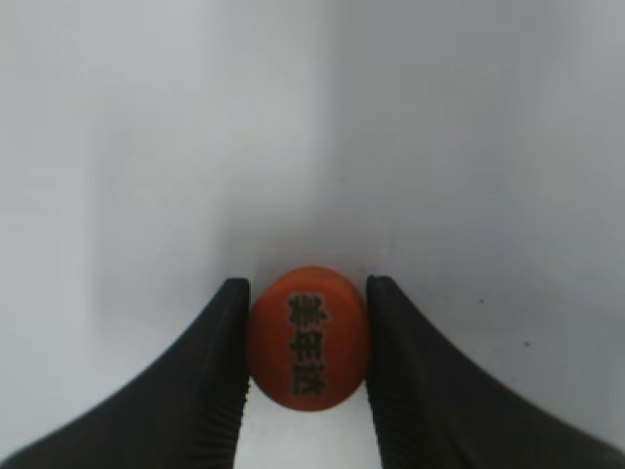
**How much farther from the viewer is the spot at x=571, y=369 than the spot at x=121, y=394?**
3.5 cm

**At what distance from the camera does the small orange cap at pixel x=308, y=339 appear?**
9.0 cm

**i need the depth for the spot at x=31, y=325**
11.9 cm

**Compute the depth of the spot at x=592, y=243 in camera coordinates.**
10.5 cm

